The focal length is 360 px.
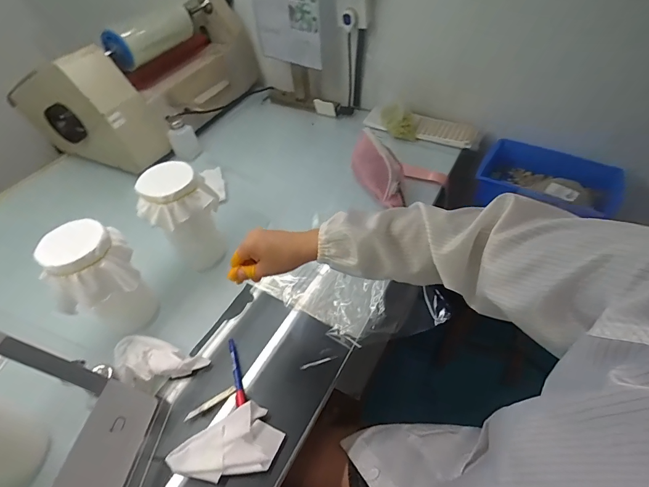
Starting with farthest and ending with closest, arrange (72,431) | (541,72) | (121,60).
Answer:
(121,60), (541,72), (72,431)

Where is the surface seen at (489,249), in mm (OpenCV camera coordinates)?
(181, 7, 398)

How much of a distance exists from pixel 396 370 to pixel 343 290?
0.48m

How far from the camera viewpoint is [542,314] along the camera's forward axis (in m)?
0.34

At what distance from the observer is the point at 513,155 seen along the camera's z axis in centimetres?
91.1

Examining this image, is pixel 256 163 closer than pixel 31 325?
No

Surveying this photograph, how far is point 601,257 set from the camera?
284 millimetres

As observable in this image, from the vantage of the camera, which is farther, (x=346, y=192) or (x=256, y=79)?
(x=346, y=192)

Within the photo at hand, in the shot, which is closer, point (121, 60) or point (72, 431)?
point (72, 431)

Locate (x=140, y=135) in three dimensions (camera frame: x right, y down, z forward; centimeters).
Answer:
(-46.3, -27.2, 91.1)

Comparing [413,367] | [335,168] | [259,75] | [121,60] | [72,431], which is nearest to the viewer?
[72,431]

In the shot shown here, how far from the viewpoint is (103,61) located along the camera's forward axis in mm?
812

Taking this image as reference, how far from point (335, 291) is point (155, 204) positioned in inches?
13.87

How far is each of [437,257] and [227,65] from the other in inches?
37.61

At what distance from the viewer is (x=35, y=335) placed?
2.903 ft

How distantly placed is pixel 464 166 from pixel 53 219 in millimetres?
1063

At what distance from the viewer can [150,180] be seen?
0.61 meters

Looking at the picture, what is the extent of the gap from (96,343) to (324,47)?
97.1 centimetres

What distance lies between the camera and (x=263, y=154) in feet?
4.30

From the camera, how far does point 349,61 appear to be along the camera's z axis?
0.93 meters

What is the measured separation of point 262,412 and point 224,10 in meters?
1.05

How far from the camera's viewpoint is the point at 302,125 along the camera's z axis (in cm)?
117.3

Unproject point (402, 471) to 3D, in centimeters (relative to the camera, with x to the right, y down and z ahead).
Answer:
(11.2, 32.5, 51.6)
